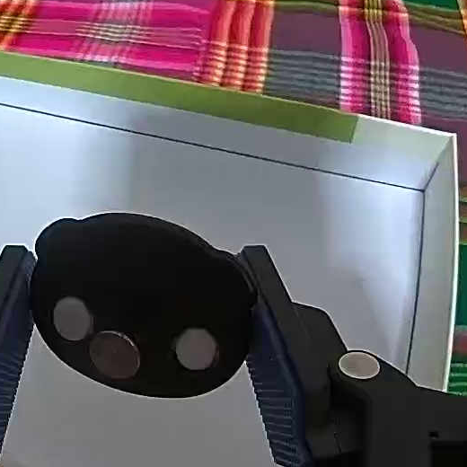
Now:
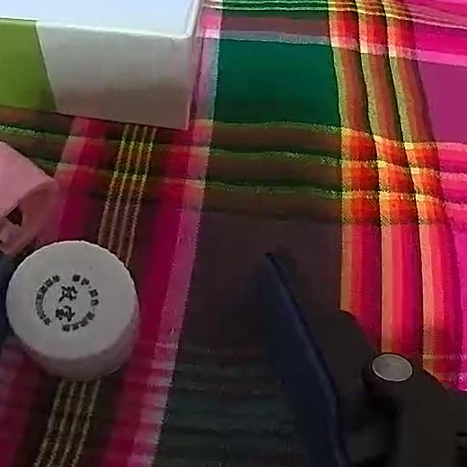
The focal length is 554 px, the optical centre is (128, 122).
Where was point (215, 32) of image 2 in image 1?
hidden
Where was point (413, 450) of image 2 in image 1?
on the gripper
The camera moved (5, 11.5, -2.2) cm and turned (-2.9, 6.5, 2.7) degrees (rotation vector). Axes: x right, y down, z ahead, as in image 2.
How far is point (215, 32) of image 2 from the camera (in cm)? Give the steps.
In image 1: hidden, so can't triangulate
Depth ≈ 17.6 cm
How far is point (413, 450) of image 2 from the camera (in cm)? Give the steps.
In image 1: it moves with the camera, so can't triangulate
Depth ≈ 5.7 cm
